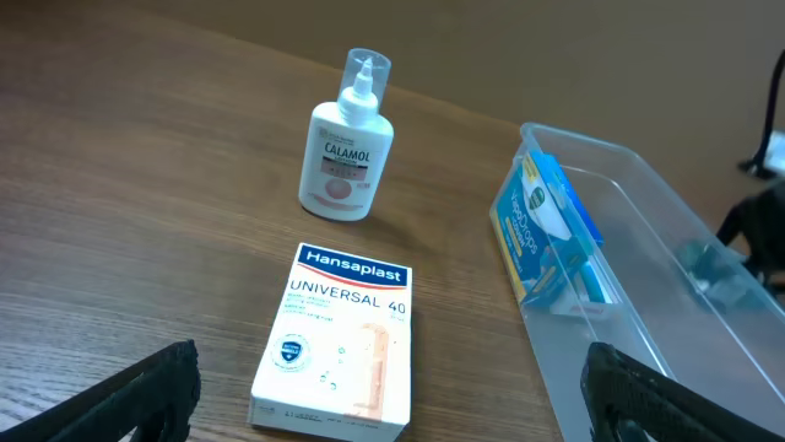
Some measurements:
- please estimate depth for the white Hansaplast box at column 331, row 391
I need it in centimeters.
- Its depth is about 20.3 cm.
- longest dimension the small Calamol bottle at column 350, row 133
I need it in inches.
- Estimated 5.4 in.
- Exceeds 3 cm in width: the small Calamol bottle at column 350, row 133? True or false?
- True.
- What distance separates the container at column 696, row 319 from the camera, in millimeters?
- Depth: 304 mm.
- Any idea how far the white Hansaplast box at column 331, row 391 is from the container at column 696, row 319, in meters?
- Somewhere around 0.284 m.
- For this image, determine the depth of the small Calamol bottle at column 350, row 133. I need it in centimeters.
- 28.7 cm, roughly.
